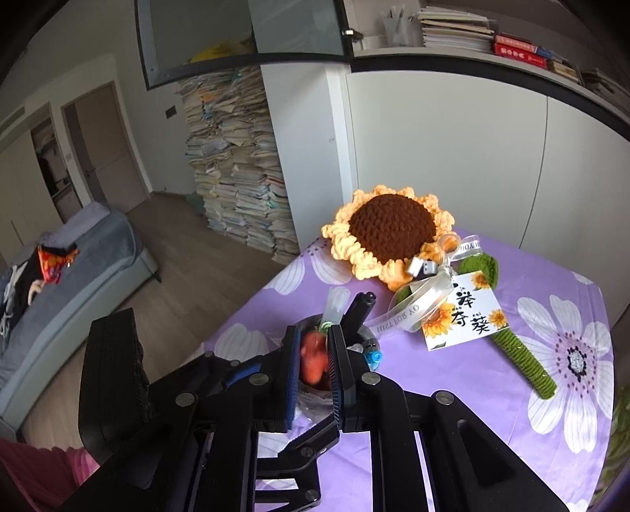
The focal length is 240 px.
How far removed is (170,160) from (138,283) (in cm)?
164.1

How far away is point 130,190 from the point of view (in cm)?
270.0

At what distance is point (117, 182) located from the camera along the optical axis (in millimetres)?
2480

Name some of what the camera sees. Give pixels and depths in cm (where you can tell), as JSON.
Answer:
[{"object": "crocheted sunflower", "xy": [390, 232], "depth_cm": 31.2}, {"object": "green stem", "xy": [519, 355]}, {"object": "blurred orange-red pen", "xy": [313, 360]}, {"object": "paper tag", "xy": [460, 315], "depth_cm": 23.6}]

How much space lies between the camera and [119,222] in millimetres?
1009

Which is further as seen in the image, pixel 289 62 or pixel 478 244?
pixel 289 62

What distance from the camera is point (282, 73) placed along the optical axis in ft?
1.71

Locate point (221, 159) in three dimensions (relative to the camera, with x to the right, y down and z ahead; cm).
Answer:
(-47.8, -56.9, 110.7)

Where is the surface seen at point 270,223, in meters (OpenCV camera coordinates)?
(-0.205, -0.223, 1.147)

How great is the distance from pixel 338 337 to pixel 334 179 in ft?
2.12

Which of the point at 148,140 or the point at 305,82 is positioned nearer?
the point at 305,82

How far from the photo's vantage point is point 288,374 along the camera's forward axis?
8.3 cm

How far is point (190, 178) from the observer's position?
2.05 meters

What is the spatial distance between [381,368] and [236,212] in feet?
4.07

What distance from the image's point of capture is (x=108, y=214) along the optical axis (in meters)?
1.24

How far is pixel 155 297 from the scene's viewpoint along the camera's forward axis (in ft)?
3.93

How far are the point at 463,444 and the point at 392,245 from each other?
0.29 meters

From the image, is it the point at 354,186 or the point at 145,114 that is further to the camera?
the point at 145,114
